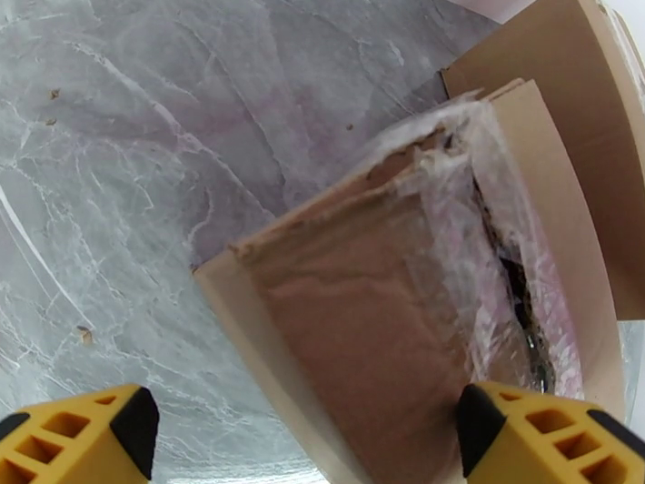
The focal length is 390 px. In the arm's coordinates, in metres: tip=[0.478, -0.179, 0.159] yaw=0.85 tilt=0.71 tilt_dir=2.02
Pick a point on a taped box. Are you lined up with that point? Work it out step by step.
Taped box: pixel (570, 43)
Where the gripper would land, going straight down: (319, 407)
Gap right in the picture ≈ 0.183 m
Gap up in the picture ≈ 0.181 m
Picture right, in the arm's axes = (cos(yaw), sin(yaw)) = (cos(0.85), sin(0.85)) = (0.660, 0.751)
Picture up, in the arm's axes = (-sin(yaw), cos(yaw)) = (-0.751, 0.660)
Move = gap right * picture right + gap up * picture up = 0.183 * (0.660, 0.751) + 0.181 * (-0.751, 0.660) = (-0.015, 0.257) m
Goal = tip + move = (0.478, -0.179) + (-0.015, 0.257) = (0.463, 0.078) m
Distance to move = sqrt((-0.015)^2 + 0.257^2) = 0.257 m
Lined up (within 0.02 m)? 0.257 >= 0.02, so no
